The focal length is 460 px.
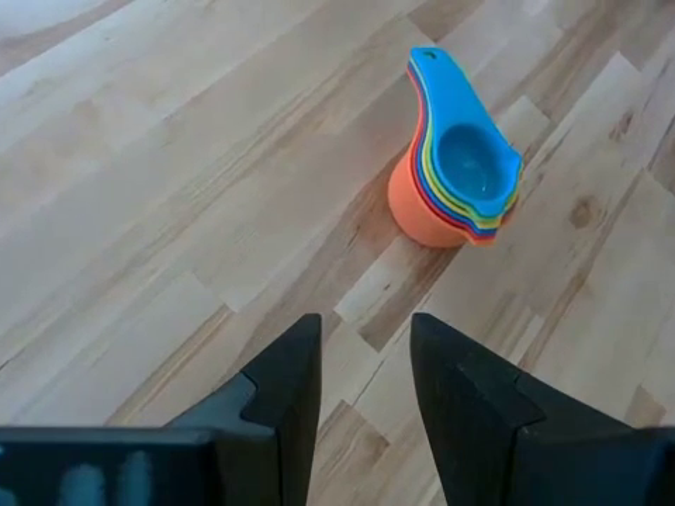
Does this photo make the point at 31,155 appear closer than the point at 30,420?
No

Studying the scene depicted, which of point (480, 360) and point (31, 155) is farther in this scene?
point (31, 155)

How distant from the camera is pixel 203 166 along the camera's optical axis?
31.8 cm

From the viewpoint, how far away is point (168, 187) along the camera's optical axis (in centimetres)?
30.7

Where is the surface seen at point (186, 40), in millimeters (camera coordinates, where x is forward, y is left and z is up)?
(342, 115, 161)

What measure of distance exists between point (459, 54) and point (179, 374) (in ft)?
1.174

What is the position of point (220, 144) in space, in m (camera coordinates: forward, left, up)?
(0.326, 0.085, 0.078)

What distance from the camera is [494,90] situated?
416mm

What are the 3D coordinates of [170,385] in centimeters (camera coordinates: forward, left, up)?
(27.2, 10.1, -8.0)

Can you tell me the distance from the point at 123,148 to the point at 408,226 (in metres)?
0.205

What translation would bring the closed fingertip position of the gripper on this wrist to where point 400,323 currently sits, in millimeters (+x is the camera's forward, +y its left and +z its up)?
(216, -36, -31)

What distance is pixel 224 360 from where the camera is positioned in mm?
285

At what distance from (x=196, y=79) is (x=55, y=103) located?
0.096 m

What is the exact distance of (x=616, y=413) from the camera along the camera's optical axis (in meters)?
0.354

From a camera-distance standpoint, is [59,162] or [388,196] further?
[388,196]

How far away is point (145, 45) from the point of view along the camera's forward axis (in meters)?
0.331

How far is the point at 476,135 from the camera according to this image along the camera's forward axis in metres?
0.308

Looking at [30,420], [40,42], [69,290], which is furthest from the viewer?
[40,42]

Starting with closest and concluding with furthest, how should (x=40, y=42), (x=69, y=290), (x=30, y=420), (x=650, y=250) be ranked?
1. (x=30, y=420)
2. (x=69, y=290)
3. (x=40, y=42)
4. (x=650, y=250)

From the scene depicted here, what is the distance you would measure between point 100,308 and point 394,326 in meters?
0.192

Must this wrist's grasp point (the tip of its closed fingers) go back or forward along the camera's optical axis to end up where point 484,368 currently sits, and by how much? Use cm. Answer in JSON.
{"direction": "back", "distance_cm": 3.4}

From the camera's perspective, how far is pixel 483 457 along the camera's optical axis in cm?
6.9

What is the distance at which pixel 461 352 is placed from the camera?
8.3cm

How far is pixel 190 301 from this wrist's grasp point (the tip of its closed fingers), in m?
0.208

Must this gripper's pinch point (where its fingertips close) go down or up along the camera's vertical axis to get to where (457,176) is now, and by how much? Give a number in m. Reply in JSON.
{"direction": "up", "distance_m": 0.069}

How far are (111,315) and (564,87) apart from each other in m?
0.443

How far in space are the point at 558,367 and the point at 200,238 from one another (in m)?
0.285
